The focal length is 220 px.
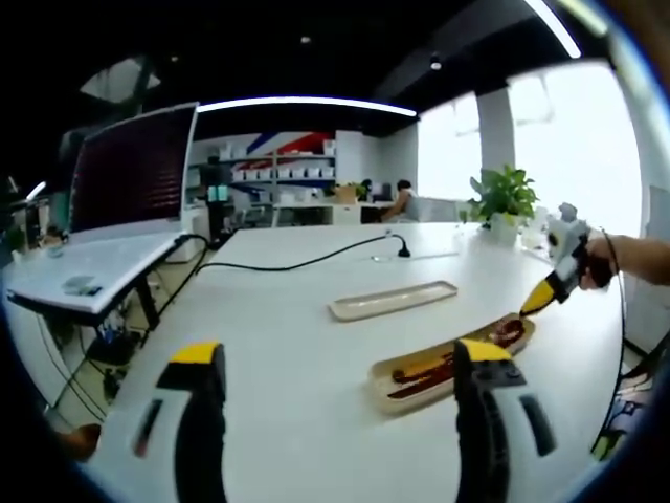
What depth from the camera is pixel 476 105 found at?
224.5 centimetres

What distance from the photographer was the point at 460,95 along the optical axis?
2482 mm

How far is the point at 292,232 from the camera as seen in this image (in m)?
0.930

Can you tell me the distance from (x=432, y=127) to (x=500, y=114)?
5.560 feet

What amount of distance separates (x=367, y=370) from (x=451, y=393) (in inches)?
3.59

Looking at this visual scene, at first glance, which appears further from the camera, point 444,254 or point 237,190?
point 237,190

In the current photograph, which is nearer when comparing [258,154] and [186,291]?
[186,291]

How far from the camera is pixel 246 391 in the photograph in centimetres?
16.1

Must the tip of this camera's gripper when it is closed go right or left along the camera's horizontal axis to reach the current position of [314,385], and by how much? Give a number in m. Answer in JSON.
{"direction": "left", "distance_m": 0.023}

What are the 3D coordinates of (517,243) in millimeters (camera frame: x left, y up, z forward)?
(-777, 22, 736)

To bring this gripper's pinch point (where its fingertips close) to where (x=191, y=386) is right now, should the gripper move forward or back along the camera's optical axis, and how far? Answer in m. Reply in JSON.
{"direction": "back", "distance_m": 0.069}

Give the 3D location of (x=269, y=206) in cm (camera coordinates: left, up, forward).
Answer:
(142.5, 82.4, 413.4)

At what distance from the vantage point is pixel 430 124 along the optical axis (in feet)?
11.496

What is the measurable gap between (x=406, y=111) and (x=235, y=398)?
4.489 m

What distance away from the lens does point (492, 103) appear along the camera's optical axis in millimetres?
1970

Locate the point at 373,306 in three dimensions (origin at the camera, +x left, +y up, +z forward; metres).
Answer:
(-0.050, -0.091, 0.336)

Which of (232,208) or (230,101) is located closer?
(230,101)

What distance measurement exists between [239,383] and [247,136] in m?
5.467

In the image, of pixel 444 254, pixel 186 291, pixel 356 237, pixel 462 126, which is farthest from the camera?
pixel 462 126

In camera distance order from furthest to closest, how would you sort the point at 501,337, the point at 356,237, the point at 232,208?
the point at 232,208 → the point at 356,237 → the point at 501,337

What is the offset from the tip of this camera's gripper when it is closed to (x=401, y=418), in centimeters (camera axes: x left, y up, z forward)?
(-5.3, -9.3, 1.5)

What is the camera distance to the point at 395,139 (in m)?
4.793

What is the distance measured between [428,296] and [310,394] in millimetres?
273

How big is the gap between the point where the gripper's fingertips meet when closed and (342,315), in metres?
0.188

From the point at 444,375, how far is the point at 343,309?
0.593 feet

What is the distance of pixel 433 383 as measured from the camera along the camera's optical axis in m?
0.173

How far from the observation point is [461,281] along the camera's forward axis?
1.389 ft
